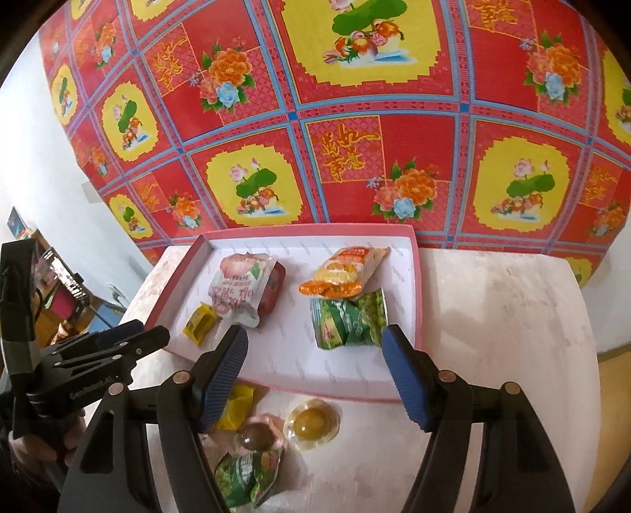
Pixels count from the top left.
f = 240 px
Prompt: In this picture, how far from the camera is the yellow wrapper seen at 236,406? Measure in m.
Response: 0.163 meters.

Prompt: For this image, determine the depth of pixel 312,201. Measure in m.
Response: 0.255 meters.

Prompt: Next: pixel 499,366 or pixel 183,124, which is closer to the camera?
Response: Pixel 499,366.

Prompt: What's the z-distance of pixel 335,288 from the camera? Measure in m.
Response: 0.188 meters.

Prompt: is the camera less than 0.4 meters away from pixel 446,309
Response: Yep.

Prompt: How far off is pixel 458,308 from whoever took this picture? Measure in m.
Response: 0.195 meters.

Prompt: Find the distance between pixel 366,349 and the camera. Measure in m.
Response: 0.192 meters.

